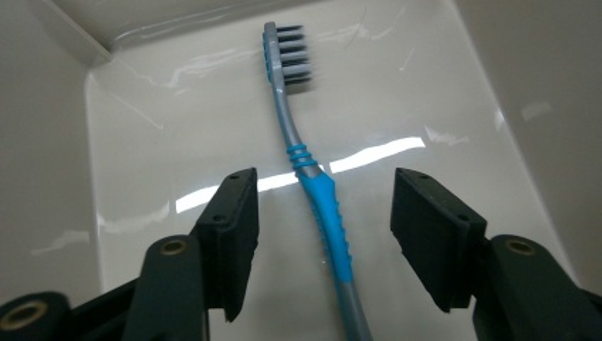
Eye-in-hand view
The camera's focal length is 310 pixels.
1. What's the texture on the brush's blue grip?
It has raised rings near the neck and small bumps along the edge.
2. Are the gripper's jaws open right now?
Yes, there's a clear gap between the two black jaws.
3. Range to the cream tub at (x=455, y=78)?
5.2 inches
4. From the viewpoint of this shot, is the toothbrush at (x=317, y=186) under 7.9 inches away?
yes
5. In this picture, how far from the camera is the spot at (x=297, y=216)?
4.8 inches
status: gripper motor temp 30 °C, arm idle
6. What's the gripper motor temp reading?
30 °C
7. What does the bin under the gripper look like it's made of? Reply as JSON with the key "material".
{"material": "plastic"}
